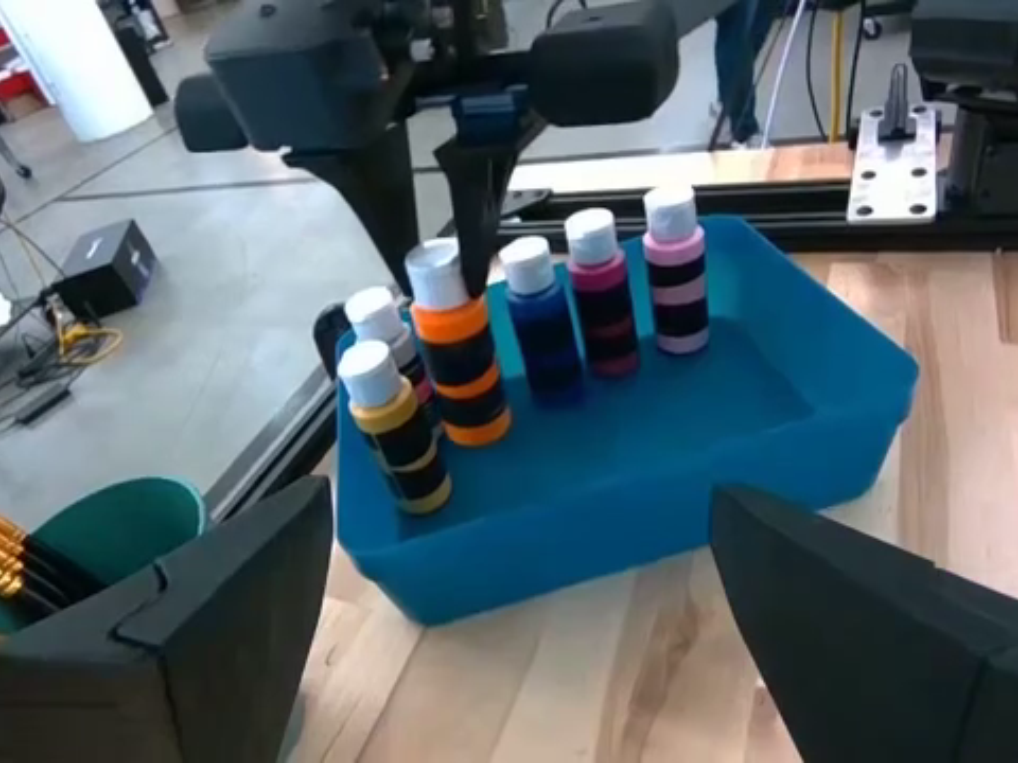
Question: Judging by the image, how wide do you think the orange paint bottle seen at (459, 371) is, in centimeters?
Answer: about 3.1 cm

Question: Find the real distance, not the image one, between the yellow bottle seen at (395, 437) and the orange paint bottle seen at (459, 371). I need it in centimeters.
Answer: about 5.5 cm

